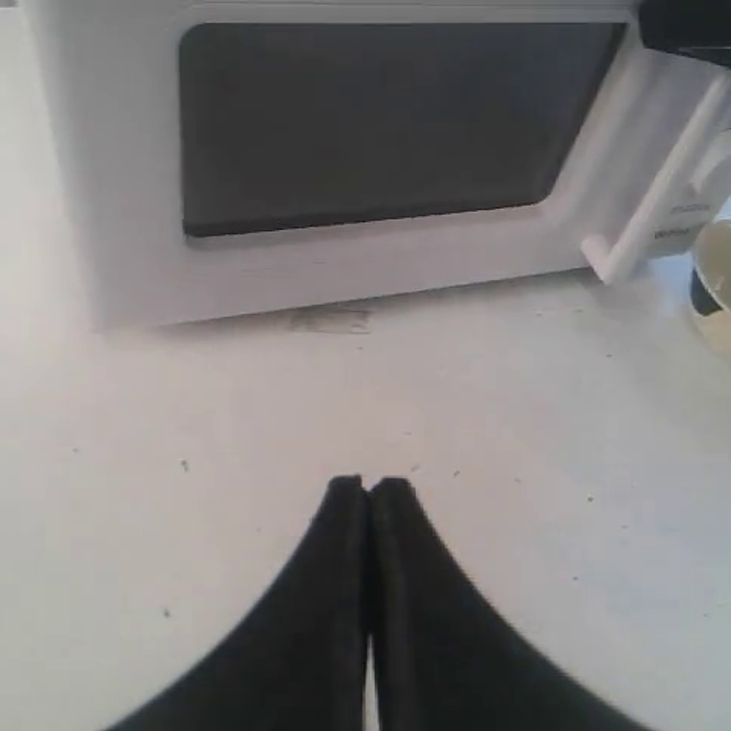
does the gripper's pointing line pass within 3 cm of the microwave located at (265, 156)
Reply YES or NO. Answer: NO.
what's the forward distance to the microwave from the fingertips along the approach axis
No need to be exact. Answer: 27 cm.
